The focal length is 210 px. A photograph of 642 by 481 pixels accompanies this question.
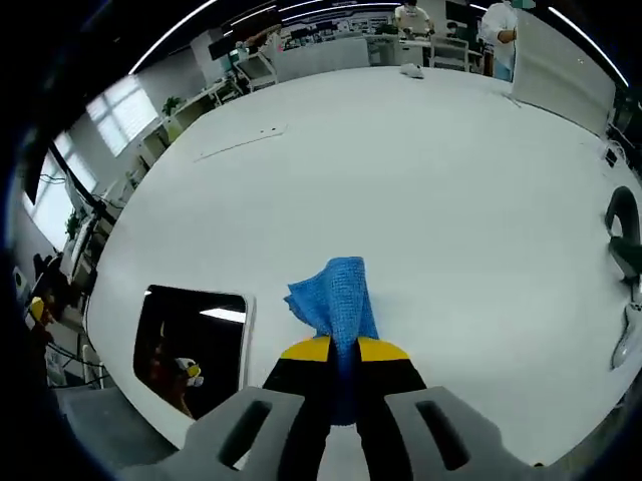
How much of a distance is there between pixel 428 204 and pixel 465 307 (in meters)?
0.121

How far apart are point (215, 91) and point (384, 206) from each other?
4.133 m

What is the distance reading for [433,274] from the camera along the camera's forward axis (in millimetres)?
179

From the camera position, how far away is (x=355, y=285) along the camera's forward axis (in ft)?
0.362

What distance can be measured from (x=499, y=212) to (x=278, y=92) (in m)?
0.827

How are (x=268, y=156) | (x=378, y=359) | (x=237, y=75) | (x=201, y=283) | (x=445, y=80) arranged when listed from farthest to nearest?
(x=237, y=75)
(x=445, y=80)
(x=268, y=156)
(x=201, y=283)
(x=378, y=359)

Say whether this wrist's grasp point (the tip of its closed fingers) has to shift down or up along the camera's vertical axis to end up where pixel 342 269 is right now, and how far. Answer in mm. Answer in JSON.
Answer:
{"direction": "up", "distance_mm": 42}

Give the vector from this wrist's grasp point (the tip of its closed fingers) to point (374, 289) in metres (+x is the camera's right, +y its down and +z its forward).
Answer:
(0.026, -0.015, 0.057)

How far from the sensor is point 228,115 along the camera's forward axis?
643mm

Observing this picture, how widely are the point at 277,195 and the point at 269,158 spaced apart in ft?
0.373

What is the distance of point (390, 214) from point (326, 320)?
0.152 meters

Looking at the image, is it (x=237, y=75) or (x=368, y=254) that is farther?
(x=237, y=75)

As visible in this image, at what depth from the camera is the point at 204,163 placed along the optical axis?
1.392ft

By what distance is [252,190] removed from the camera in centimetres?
30.2

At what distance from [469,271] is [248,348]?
0.225 m

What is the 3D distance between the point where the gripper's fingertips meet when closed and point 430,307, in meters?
0.082

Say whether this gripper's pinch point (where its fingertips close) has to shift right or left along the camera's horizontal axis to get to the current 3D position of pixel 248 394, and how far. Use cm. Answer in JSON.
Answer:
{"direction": "left", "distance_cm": 4.0}

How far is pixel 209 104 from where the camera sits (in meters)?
3.018

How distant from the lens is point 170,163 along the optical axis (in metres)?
0.543

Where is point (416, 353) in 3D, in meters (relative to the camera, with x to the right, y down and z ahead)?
(0.068, 0.089, 0.146)

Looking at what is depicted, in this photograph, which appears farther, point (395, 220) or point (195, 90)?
point (195, 90)

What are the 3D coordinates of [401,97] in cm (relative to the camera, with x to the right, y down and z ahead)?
(16.9, -36.2, 40.9)

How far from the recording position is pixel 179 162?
1.663 feet

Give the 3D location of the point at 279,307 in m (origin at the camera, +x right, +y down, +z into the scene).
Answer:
(-0.052, 0.061, 0.193)

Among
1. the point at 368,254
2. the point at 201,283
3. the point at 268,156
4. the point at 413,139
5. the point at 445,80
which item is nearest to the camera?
the point at 368,254

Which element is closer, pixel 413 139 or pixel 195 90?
pixel 413 139

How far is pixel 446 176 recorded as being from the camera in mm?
241
